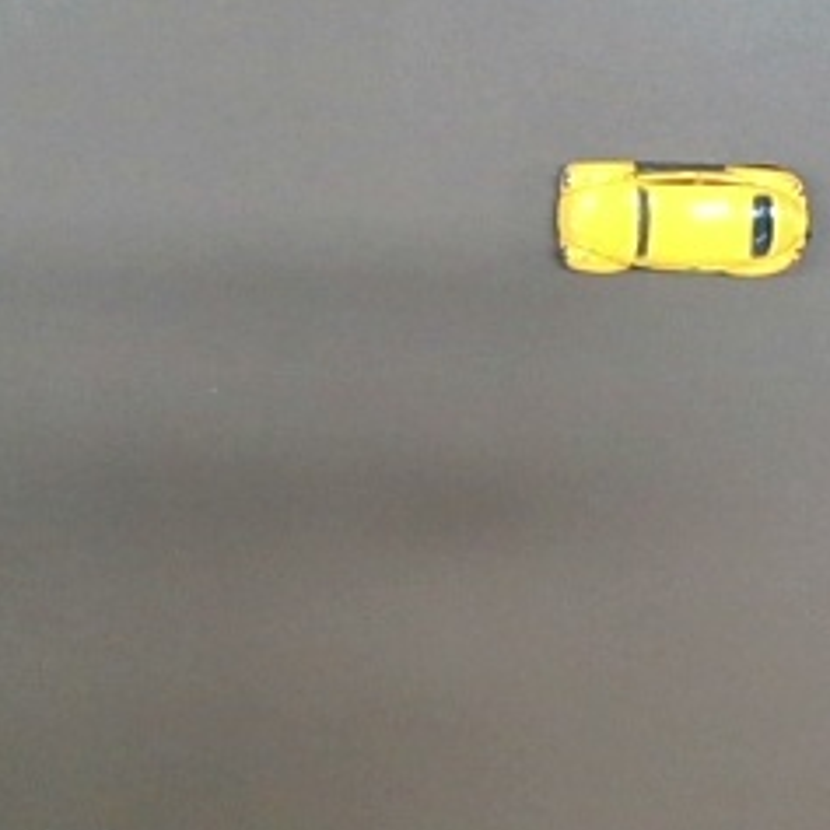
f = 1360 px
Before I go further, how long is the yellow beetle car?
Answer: 103 millimetres.
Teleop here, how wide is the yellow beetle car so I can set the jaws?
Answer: 45 millimetres.
